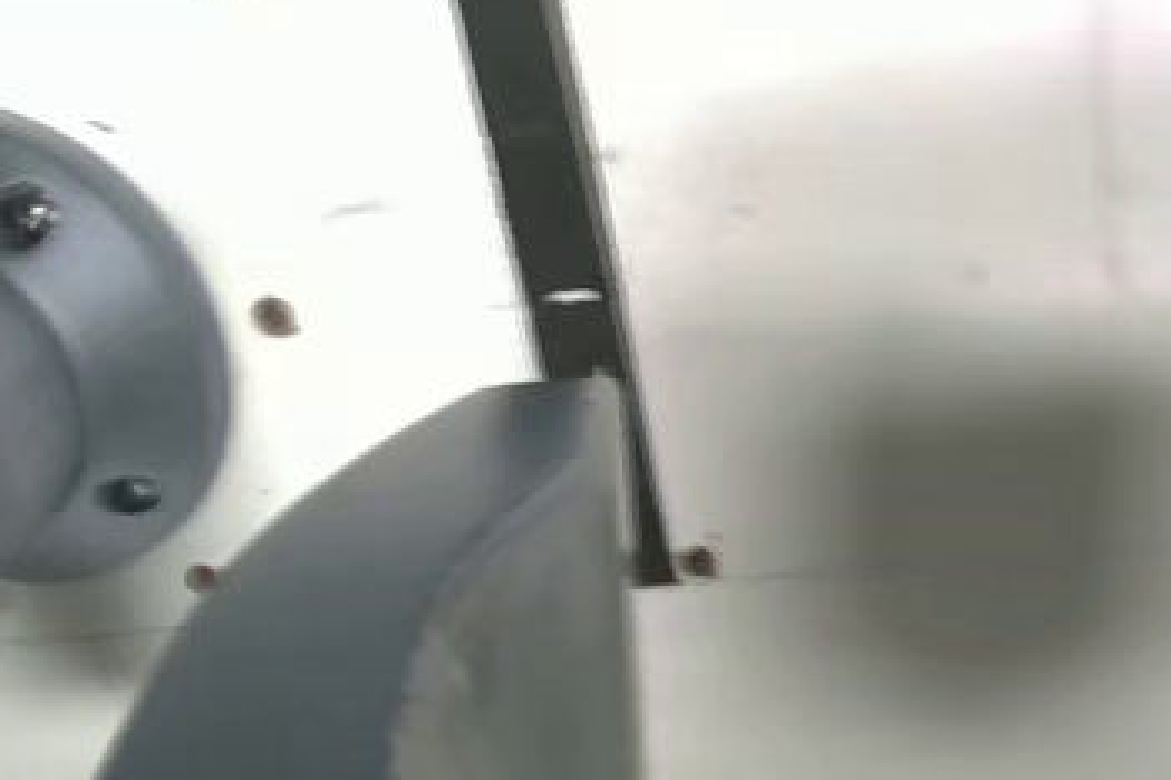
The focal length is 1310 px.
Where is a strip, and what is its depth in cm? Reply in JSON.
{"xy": [543, 182], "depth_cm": 25.0}
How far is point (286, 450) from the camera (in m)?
0.285
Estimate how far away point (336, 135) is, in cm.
25.0
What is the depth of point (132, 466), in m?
0.272
